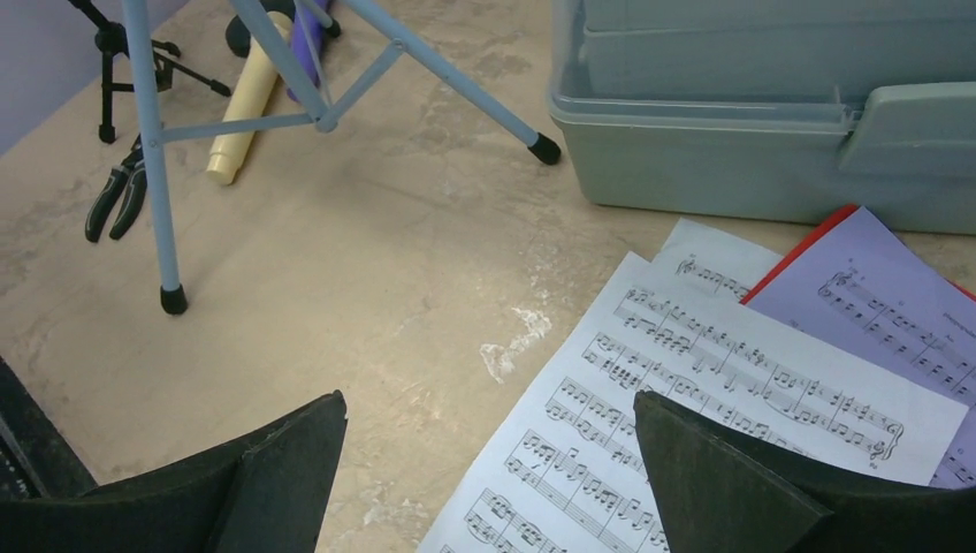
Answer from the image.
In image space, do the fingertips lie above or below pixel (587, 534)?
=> above
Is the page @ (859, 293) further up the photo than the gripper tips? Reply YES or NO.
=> YES
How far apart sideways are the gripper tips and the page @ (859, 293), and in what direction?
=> 23.6 cm right
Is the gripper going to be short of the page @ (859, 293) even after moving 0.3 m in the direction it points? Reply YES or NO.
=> NO
